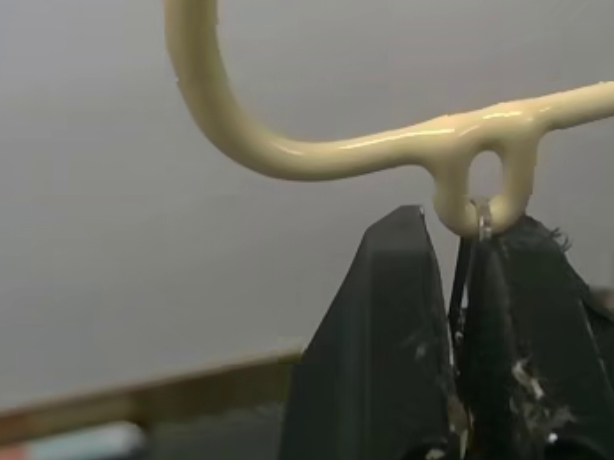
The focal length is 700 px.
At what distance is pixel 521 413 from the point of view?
0.063 meters

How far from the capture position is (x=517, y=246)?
80 millimetres

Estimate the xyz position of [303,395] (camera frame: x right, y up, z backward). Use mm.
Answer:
(0, -16, -68)

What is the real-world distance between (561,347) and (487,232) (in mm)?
21

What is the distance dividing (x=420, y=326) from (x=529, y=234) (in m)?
0.021

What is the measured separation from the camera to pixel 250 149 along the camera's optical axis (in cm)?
7.9

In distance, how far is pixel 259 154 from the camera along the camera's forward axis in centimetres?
8.0

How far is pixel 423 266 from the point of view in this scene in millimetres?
77

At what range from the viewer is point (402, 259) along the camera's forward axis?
78mm

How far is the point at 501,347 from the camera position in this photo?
0.069m

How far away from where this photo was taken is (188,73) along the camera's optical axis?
68mm

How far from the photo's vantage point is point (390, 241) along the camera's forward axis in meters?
0.080

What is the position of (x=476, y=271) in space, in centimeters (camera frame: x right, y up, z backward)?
(2.0, -0.5, -8.2)

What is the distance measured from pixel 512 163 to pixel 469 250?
12 mm

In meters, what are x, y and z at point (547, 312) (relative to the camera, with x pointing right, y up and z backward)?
(0.025, -0.008, -0.070)
